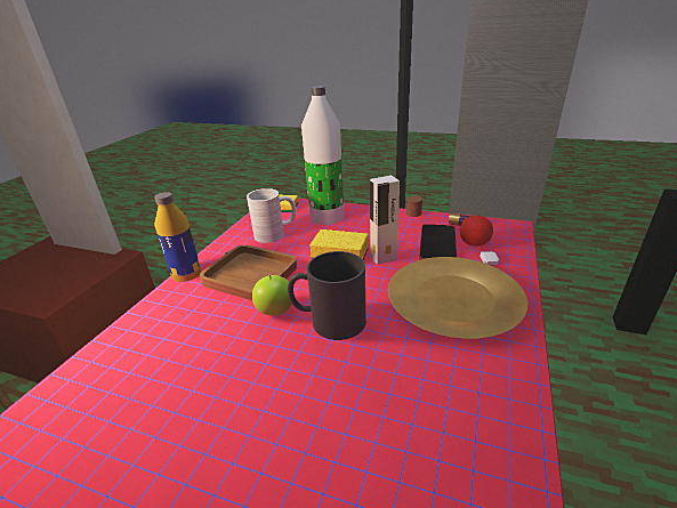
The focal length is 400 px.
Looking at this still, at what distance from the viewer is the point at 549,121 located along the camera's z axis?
2.21m

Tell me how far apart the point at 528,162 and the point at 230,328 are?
2.22 m

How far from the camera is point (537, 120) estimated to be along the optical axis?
87.79 inches

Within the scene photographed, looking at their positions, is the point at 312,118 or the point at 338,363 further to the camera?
the point at 312,118

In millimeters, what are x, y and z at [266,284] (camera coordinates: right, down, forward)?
(-121, 52, 673)

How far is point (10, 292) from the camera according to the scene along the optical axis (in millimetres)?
1658

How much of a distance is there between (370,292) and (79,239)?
5.758 ft

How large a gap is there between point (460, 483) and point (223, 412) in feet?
1.01

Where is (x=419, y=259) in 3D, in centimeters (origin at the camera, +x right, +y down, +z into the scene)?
(17.0, 1.2, 83.7)

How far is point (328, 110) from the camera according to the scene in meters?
0.88

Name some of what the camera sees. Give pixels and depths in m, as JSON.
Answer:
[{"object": "phone", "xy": [437, 241], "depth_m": 0.882}, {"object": "mug", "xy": [268, 215], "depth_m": 0.898}, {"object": "plate", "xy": [458, 297], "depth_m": 0.715}, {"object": "box", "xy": [384, 218], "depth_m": 0.778}]

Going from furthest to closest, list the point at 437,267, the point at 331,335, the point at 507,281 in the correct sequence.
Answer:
the point at 437,267 > the point at 507,281 > the point at 331,335

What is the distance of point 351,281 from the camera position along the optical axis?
1.937ft

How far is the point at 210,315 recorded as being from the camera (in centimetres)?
71.3

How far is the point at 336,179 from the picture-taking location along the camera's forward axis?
3.110 ft

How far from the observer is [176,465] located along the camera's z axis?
0.47 metres

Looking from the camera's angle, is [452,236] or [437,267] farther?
[452,236]

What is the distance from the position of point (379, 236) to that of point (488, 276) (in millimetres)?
219
